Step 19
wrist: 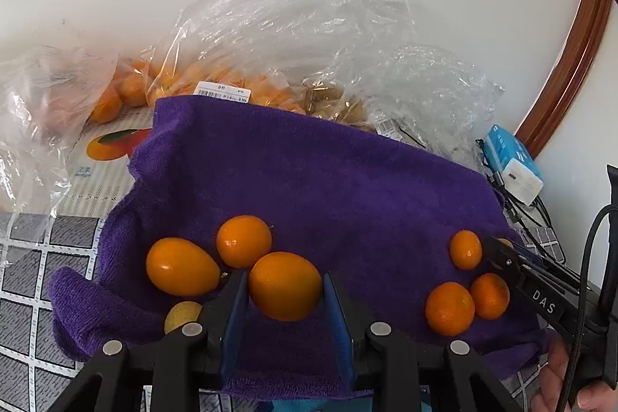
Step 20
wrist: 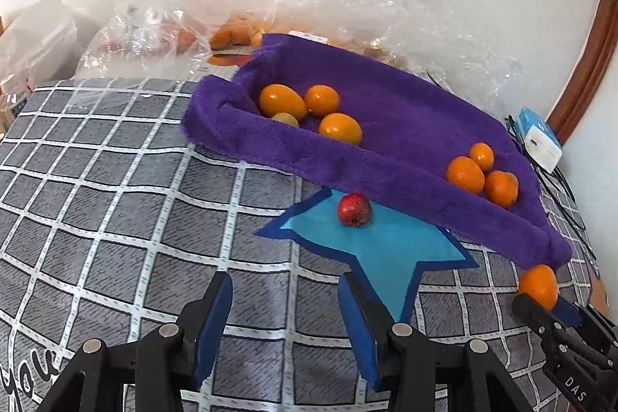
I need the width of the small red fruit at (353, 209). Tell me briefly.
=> My estimate is 0.023 m.
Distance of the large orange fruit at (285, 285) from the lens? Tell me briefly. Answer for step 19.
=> Roughly 0.107 m from the viewpoint.
